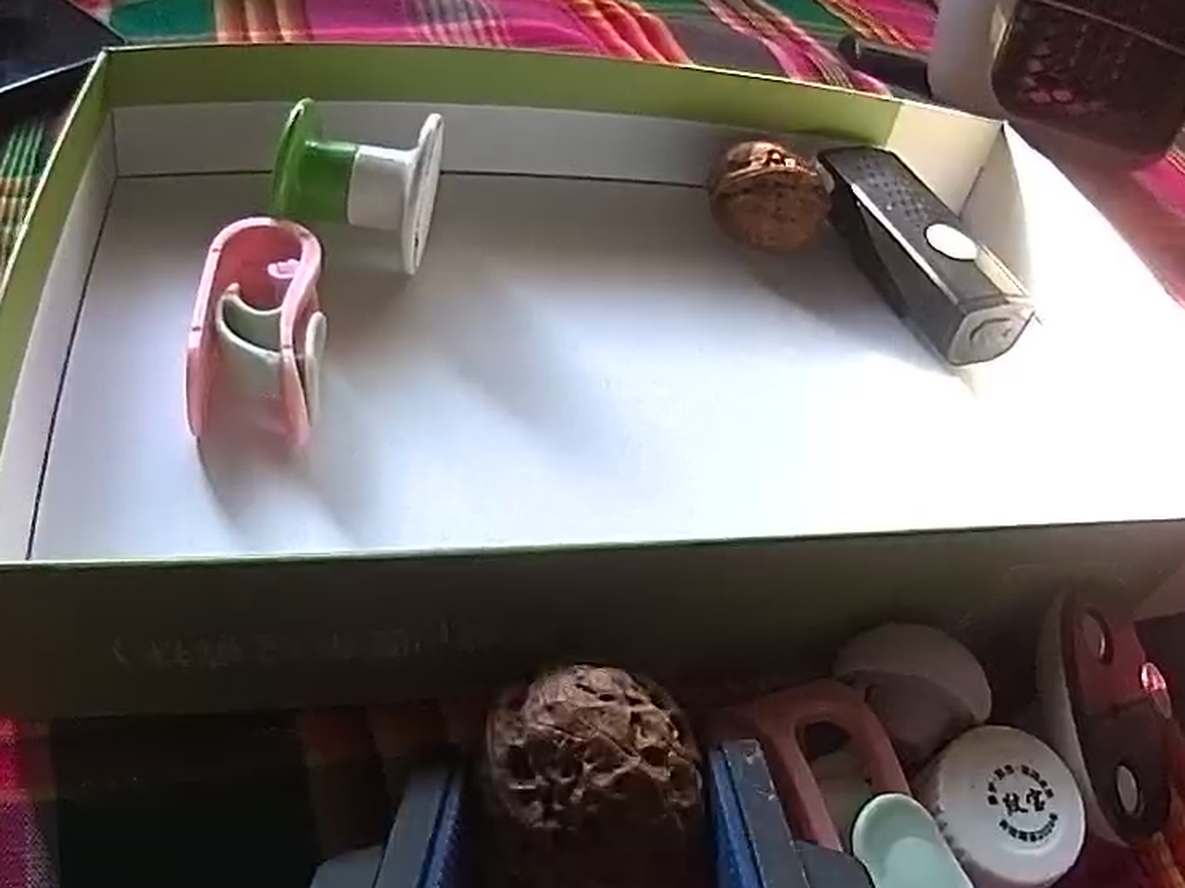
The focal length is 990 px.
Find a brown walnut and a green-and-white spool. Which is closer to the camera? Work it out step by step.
Brown walnut: pixel (597, 794), depth ≈ 10.6 cm
Green-and-white spool: pixel (364, 177), depth ≈ 18.4 cm
Comparison: 10.6 < 18.4
Closer: brown walnut
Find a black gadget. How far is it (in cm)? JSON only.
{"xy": [926, 249], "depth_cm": 21.7}
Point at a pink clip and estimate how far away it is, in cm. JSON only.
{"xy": [252, 337], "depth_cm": 16.8}
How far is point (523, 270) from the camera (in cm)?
21.3
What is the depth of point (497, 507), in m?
0.168
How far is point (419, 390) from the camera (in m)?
0.182
